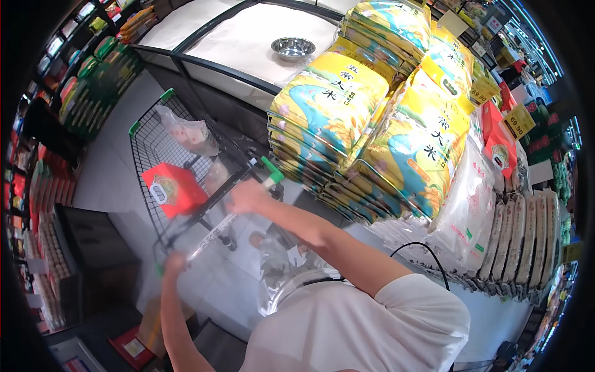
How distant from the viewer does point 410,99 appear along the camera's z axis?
1.510 feet

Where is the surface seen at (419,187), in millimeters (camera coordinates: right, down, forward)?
(338, -15, 447)

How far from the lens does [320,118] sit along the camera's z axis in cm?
55.4

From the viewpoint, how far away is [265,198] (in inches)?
18.52

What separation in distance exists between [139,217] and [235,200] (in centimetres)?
145.4

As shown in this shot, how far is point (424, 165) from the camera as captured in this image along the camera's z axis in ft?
1.41

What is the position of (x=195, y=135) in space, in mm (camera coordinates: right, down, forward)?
(-454, -259, 750)

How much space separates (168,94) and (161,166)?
0.47 meters

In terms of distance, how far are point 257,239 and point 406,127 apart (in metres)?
1.30

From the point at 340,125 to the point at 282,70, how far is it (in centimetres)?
48.3

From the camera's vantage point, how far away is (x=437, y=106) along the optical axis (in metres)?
0.43

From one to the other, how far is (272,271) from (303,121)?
0.58m

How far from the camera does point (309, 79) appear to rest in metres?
0.57

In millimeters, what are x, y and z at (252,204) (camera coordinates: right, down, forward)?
(-109, 28, 473)

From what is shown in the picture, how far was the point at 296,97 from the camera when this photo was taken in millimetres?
558

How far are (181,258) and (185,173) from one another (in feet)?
2.20

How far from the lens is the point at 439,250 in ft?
2.36

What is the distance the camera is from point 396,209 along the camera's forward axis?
613 millimetres
